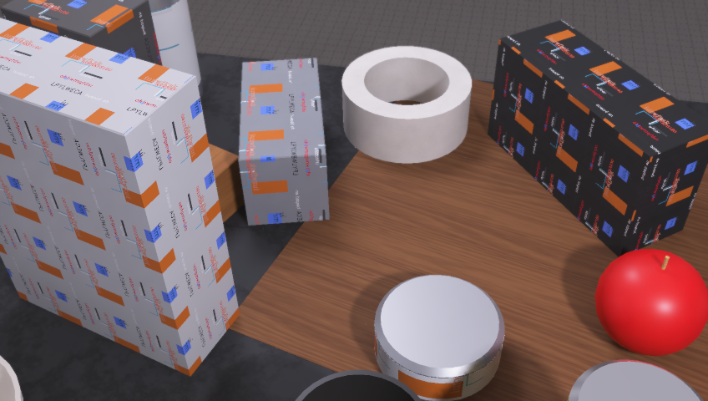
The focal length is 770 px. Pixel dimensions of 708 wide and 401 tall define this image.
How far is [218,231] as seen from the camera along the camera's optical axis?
49.2 cm

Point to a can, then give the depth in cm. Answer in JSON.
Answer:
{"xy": [439, 337], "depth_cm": 49.5}

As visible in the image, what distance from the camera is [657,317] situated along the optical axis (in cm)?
48.2

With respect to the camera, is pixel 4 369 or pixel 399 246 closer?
pixel 4 369

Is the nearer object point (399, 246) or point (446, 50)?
point (399, 246)

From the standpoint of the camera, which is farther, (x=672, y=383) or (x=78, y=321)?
(x=78, y=321)

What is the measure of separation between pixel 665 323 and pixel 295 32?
1.898 metres

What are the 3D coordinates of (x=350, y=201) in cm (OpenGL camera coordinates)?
(-0.3, -0.1, -64.3)

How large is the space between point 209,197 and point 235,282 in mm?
127

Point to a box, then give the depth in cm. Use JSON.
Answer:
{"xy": [598, 135], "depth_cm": 56.5}

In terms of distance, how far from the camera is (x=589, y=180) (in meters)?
0.592

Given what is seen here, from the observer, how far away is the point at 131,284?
47.5 centimetres

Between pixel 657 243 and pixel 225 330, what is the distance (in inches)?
13.21

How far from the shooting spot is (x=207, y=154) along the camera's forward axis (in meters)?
0.454

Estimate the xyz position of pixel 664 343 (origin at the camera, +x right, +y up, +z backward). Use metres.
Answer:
(0.196, -0.090, -0.489)

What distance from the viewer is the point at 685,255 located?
59.2 cm

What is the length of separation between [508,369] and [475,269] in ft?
0.300

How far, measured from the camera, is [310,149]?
58.5 cm

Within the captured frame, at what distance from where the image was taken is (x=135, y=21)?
0.570 metres
